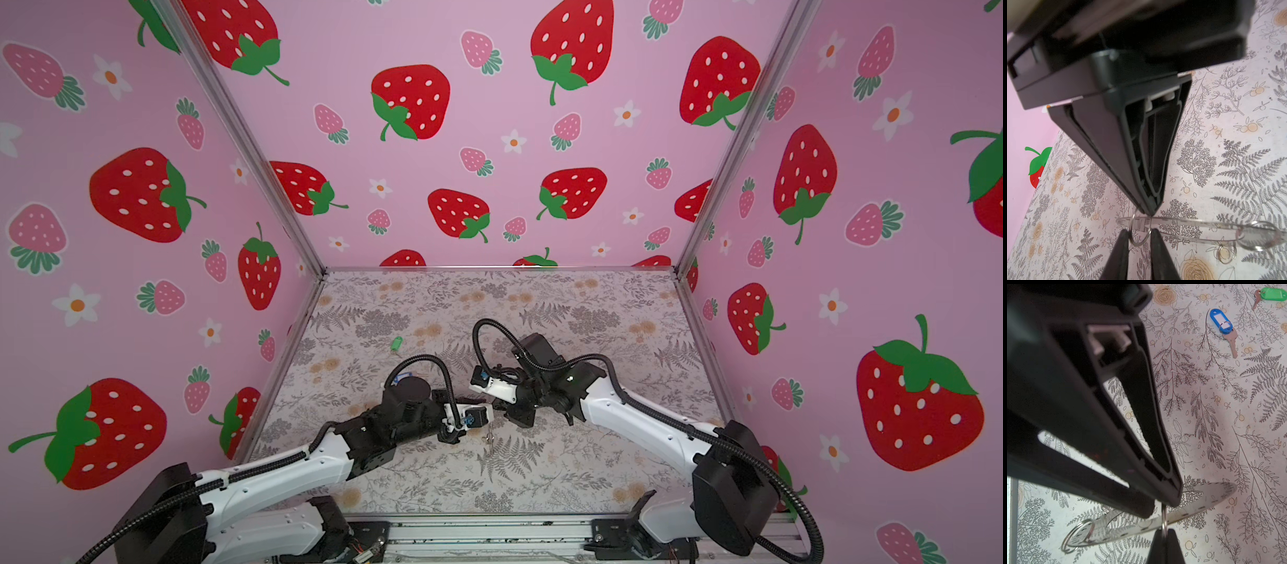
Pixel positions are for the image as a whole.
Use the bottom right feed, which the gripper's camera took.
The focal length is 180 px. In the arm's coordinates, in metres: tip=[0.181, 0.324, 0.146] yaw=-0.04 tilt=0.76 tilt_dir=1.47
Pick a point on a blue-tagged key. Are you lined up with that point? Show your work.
Blue-tagged key: pixel (1222, 323)
Where the gripper would land if lowered straight down: (1157, 515)
Gap right in the image: about 0.101 m
Gap up in the image: about 0.266 m
Image right, in the arm's axes = (cos(yaw), sin(yaw)) = (cos(-0.04), sin(-0.04)) = (0.999, -0.040)
Image up, in the arm's axes = (-sin(yaw), cos(yaw)) = (0.040, 0.999)
Move = gap right * image right + gap up * image up = 0.101 * (0.999, -0.040) + 0.266 * (0.040, 0.999) = (0.112, 0.262) m
New position = tip + move = (0.181, 0.324) + (0.112, 0.262) = (0.293, 0.586) m
Distance to move = sqrt(0.112^2 + 0.262^2) = 0.285 m
Lined up (within 0.02 m)? 0.285 >= 0.02, so no
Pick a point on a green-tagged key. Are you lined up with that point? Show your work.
Green-tagged key: pixel (1273, 293)
Where the gripper would land if lowered straight down: (1157, 515)
Gap right in the image: about 0.199 m
Gap up in the image: about 0.333 m
Image right, in the arm's axes = (cos(yaw), sin(yaw)) = (cos(-0.04), sin(-0.04)) = (0.999, -0.040)
Image up, in the arm's axes = (-sin(yaw), cos(yaw)) = (0.040, 0.999)
Move = gap right * image right + gap up * image up = 0.199 * (0.999, -0.040) + 0.333 * (0.040, 0.999) = (0.212, 0.325) m
New position = tip + move = (0.181, 0.324) + (0.212, 0.325) = (0.393, 0.649) m
Distance to move = sqrt(0.212^2 + 0.325^2) = 0.388 m
Lined up (within 0.02 m)? 0.388 >= 0.02, so no
